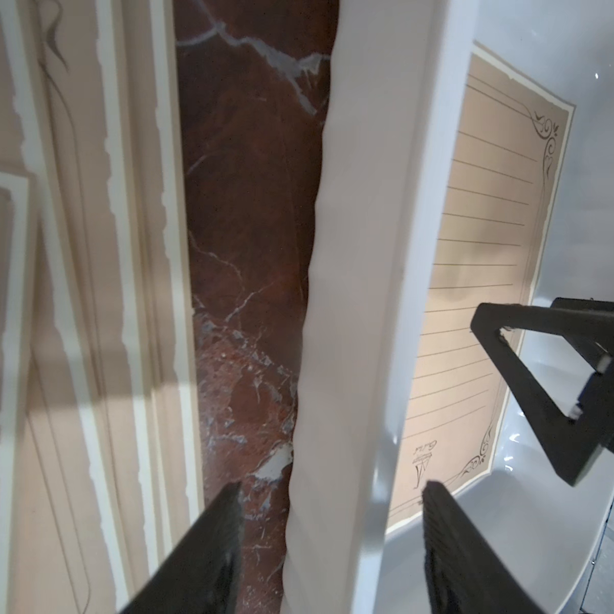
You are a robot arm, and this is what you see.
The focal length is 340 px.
Prompt: Should the end effector go left or right so it's aligned with the paper at (514, 124)?
Response: Right

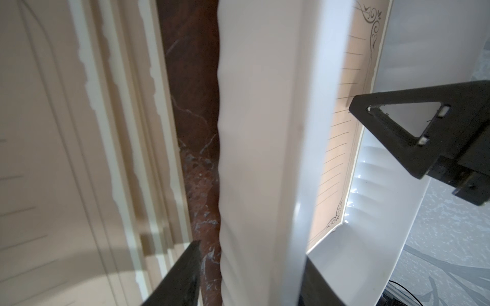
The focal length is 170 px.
Prompt: Should the end effector go left or right so it's aligned with the paper at (370, 14)?
Response: Right

